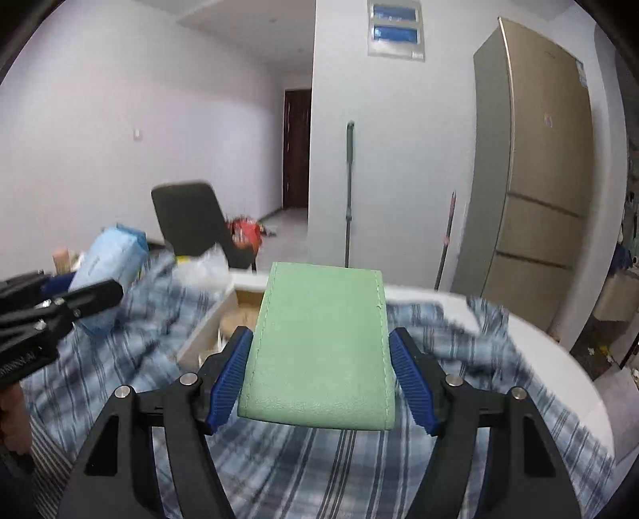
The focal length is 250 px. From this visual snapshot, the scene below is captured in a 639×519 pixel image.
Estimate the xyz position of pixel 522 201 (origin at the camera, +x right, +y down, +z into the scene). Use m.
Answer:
(0.797, -0.257, 0.686)

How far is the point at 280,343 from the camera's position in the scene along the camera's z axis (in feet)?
0.370

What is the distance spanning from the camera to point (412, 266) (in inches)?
55.72

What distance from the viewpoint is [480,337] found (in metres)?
0.293

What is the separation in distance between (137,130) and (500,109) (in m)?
2.183

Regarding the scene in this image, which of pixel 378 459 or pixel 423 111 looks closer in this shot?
pixel 378 459

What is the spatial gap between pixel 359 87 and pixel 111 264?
142.1 cm

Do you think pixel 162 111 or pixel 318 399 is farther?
pixel 162 111

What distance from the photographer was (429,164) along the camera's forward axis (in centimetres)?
116.1

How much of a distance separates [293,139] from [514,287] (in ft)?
12.713

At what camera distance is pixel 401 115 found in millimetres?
1089

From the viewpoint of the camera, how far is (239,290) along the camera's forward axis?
15.83 inches

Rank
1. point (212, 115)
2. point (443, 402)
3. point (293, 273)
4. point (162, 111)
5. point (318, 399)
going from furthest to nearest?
point (212, 115), point (162, 111), point (293, 273), point (318, 399), point (443, 402)

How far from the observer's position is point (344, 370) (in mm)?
105

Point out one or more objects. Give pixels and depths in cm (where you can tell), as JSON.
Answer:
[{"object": "flat green pouch", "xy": [319, 347], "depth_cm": 11.3}, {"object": "tall cabinet", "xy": [535, 180]}, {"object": "mop handle", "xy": [349, 192], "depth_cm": 132.5}, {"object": "shirt", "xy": [319, 471], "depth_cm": 17.5}, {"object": "round white table", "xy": [559, 371]}, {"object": "black chair", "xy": [191, 224], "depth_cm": 95.5}]

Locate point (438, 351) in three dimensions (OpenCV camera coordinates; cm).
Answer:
(17.6, 12.5, 31.4)

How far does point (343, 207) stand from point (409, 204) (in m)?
0.381

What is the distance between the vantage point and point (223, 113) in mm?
2159
